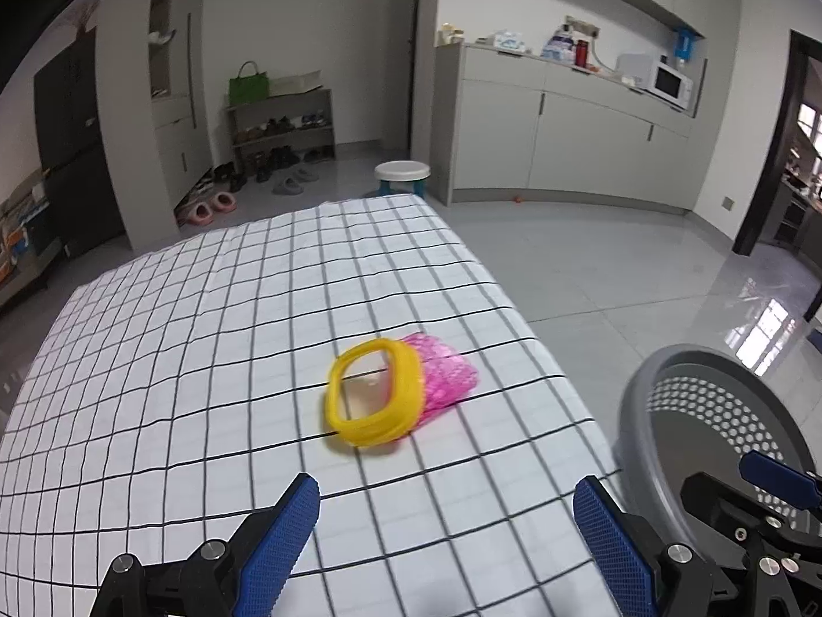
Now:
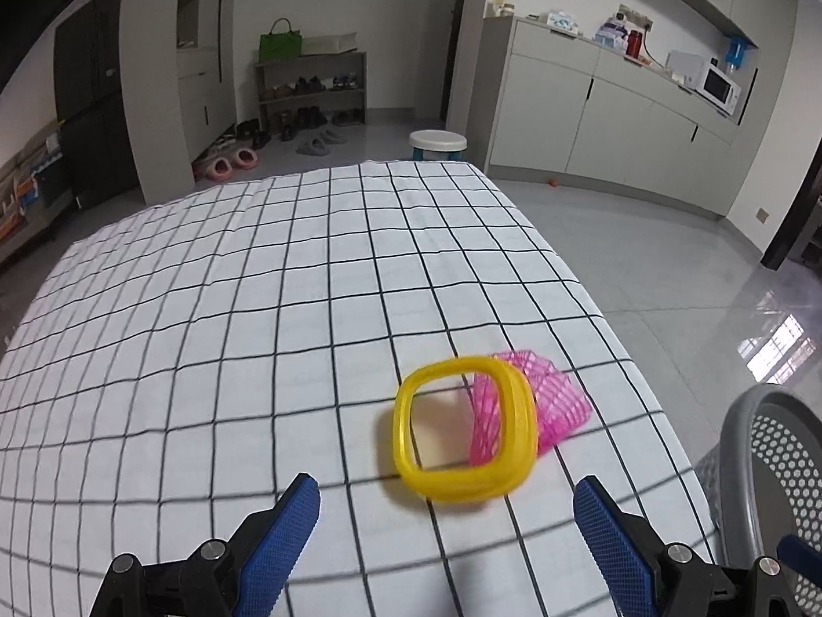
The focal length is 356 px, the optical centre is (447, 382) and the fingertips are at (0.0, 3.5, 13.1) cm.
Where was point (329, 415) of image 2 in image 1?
[289, 396]
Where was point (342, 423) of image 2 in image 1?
[297, 400]
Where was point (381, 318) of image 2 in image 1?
[329, 327]
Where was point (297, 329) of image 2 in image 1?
[267, 341]
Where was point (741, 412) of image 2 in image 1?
[642, 371]
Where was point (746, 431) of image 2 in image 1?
[645, 387]
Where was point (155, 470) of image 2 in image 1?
[163, 447]
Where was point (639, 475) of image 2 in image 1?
[534, 425]
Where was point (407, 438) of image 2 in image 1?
[338, 400]
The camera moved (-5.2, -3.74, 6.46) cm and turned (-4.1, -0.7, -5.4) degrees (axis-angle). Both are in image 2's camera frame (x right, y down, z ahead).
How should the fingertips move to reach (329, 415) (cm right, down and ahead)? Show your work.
Match in image 1: (289, 396)
Lens distortion: small
With the camera's turn undone = (289, 396) rotated by (4.1, 0.7, 5.4) degrees = (295, 356)
Parallax in y = 356 - 415 = -59 px
Pixels from centre = 356 - 382 = -26 px
Depth = (focal length * move down - pixels from centre * move ahead) / parallax = (356 * (-3.74) - (-26) * 6.46) / (-59) = (-1331.44 - (-167.96)) / (-59) = -1163.48 / (-59) = 19.7 cm
Right of the camera: about -6.8 cm
Down from the camera: about 1.9 cm
From the fingertips = (right, down, depth) - fingertips = (-6.8, 1.9, 19.7) - (0.0, 3.5, 13.1) = (-6.8, -1.6, 6.6) cm
If I closed now, would that point be between the fingertips? no
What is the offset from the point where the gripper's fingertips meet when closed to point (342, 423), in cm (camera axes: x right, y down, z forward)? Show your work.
Match in image 1: (297, 400)
Lens distortion: small
With the camera's turn undone = (297, 400) rotated by (4.1, 0.7, 5.4) degrees = (302, 361)
Parallax in y = 361 - 423 = -62 px
Pixels from centre = 361 - 382 = -21 px
Depth = (focal length * move down - pixels from centre * move ahead) / parallax = (356 * (-3.74) - (-21) * 6.46) / (-62) = (-1331.44 - (-135.66)) / (-62) = -1195.78 / (-62) = 19.3 cm
Right of the camera: about -5.9 cm
Down from the camera: about 2.3 cm
From the fingertips = (right, down, depth) - fingertips = (-5.9, 2.3, 19.3) - (0.0, 3.5, 13.1) = (-5.9, -1.2, 6.2) cm
If I closed now, would that point be between the fingertips? no
